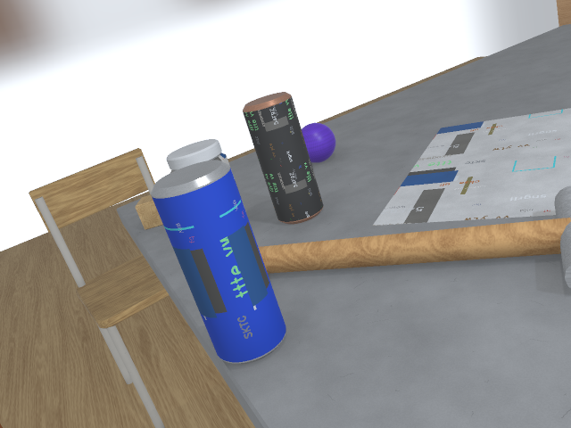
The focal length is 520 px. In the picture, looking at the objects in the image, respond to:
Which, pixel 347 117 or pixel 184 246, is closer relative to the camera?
pixel 184 246

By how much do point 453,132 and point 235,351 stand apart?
1.562 feet

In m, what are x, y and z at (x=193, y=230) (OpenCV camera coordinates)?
(-0.056, 0.010, 0.319)

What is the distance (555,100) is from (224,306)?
22.68 inches

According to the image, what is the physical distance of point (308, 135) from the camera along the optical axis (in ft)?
2.371

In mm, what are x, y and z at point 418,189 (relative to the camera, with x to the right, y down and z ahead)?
(141, -26, 553)

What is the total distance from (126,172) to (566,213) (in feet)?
5.886

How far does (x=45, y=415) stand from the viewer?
206.3 cm

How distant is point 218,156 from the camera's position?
0.579 meters

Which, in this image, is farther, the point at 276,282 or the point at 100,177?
the point at 100,177

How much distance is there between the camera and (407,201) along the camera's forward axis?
20.94 inches

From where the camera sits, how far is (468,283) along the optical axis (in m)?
0.370

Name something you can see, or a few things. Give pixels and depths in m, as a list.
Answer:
- ball [318, 142]: 0.719 m
- can [284, 157]: 0.535 m

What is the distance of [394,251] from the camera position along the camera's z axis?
16.01 inches

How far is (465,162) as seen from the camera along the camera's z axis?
1.917ft

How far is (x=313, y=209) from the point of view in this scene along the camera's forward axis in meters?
0.561
